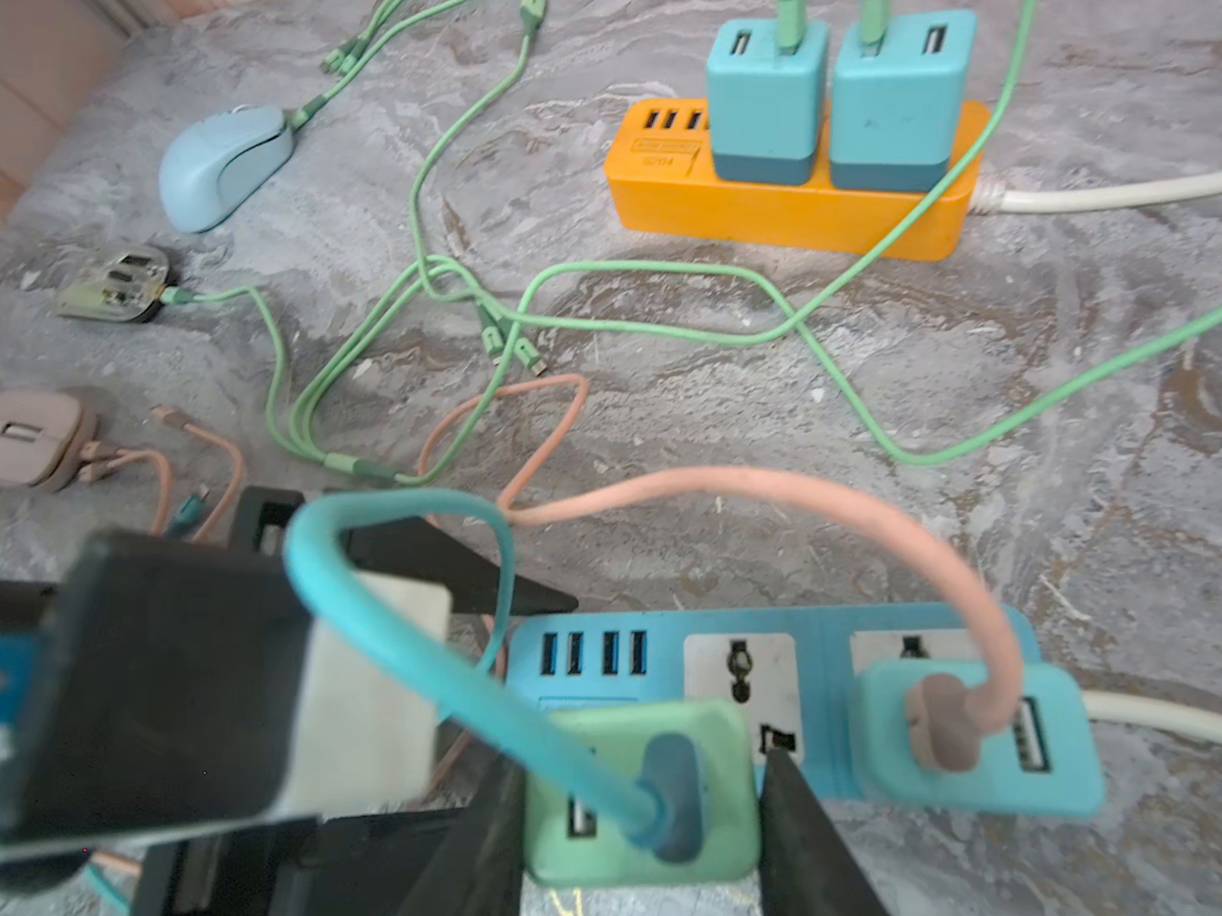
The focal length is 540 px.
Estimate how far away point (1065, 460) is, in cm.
19.0
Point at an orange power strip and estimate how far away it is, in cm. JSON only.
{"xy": [673, 195], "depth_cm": 25.0}
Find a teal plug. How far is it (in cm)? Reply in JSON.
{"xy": [898, 82], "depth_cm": 17.3}
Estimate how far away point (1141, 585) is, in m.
0.17
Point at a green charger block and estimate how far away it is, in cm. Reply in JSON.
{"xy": [582, 853], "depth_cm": 8.3}
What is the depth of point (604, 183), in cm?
30.1
